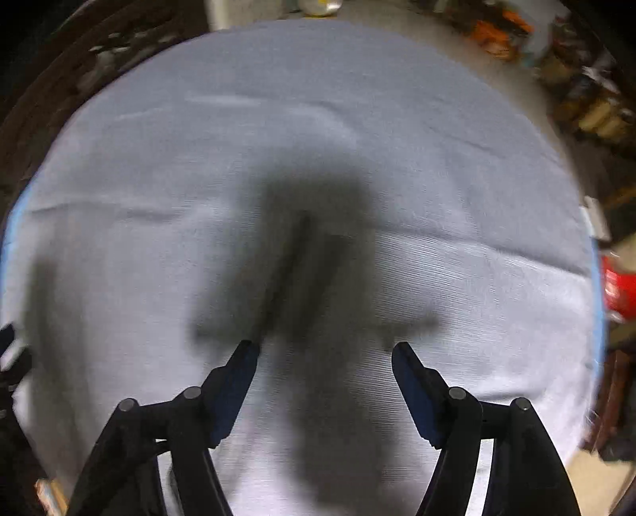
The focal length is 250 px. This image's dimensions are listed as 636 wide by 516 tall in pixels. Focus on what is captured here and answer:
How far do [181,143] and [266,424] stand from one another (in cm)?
21.2

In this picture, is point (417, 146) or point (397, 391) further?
point (417, 146)

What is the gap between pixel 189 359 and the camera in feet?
0.403

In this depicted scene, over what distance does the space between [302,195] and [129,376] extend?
0.168 meters

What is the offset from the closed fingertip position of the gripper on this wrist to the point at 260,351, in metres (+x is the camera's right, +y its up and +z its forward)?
(-0.035, -0.003, -0.002)

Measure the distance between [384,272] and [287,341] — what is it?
2.70 inches

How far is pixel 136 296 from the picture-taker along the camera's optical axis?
127mm

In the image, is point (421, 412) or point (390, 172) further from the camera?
point (390, 172)

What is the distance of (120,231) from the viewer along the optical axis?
0.134 meters

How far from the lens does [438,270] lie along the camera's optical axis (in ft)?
0.474

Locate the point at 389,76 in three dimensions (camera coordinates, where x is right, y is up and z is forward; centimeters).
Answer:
(7.4, 22.1, 18.8)

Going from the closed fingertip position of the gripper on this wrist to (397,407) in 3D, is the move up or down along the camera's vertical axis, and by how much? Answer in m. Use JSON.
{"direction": "down", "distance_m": 0.040}

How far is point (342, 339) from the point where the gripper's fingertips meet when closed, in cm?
1.1

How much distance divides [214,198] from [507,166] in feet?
0.879

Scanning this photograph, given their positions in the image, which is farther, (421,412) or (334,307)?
(334,307)

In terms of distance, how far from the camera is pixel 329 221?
145 mm

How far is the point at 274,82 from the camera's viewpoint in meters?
0.172

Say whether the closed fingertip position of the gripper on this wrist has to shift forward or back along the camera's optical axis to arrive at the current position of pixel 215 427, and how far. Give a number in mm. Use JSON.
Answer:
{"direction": "back", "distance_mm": 65}

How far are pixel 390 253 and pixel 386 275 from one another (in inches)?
0.58

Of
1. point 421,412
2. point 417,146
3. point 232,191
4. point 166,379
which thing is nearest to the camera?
point 421,412

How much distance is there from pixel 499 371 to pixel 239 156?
245 mm

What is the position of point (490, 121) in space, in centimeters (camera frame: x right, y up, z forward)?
(20.0, 18.8, 19.1)

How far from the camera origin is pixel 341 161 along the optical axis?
0.155 meters

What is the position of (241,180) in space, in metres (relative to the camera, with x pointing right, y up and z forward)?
(-0.053, 0.065, 0.147)

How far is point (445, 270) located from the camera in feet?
0.476

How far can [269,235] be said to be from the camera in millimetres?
141

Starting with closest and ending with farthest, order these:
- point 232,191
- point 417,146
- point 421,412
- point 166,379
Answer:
point 421,412
point 166,379
point 232,191
point 417,146
